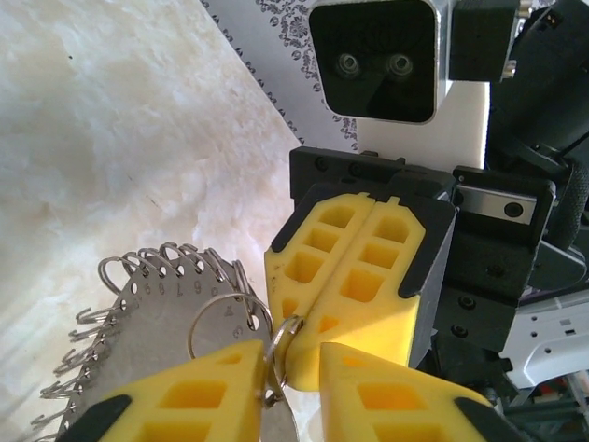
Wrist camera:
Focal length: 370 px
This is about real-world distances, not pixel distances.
[request] How much is the distance from the point at (466, 384) to the point at (90, 100)?
[reply] roughly 44.2 cm
[request] Which has the lower depth value, the point at (419, 316) or the point at (466, 384)?
[reply] the point at (419, 316)
[request] Tell which is farther away: the point at (539, 344) or the point at (281, 263).
[reply] the point at (539, 344)
[request] Where along the depth axis is the point at (394, 194), counting from the camera?
[reply] roughly 13.0 cm
[request] Any idea how far the point at (539, 344) is from the point at (281, 263)?
[reply] roughly 36.8 cm
[request] Where along the depth axis is the point at (309, 310), counting from the camera?
[reply] roughly 10.3 cm
[request] In this image, is the point at (90, 100) over 18 cm away from the camera? Yes or no?
[reply] yes
